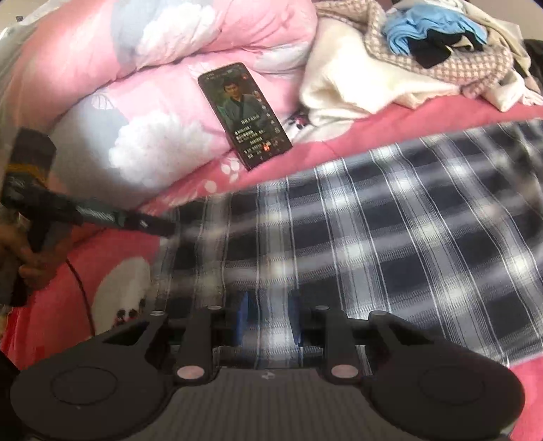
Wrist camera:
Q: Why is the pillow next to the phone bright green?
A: The pillow is not bright green; it is mainly pink, with white and grey areas.
Q: Please tell me the depth of the spot at 393,220 as seen from the camera. Report lengths in mm.
A: roughly 197 mm
Q: What's the range from the camera to the phone at 246,114? Report lengths in mm.
A: roughly 331 mm
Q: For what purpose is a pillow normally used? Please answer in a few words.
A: Supporting the head while resting
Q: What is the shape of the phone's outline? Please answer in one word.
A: Rectangular
